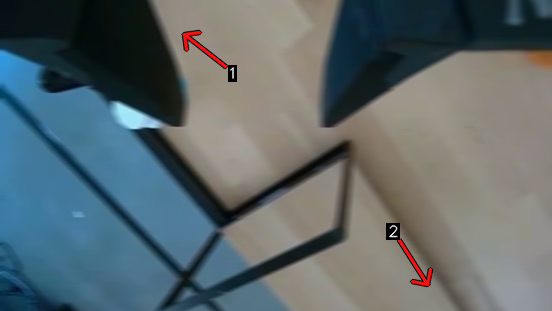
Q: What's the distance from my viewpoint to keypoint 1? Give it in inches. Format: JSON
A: {"result_in": 14.4}
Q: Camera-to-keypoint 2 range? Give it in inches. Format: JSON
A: {"result_in": 14.2}
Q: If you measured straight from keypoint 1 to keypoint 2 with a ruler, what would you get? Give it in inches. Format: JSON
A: {"result_in": 16.3}
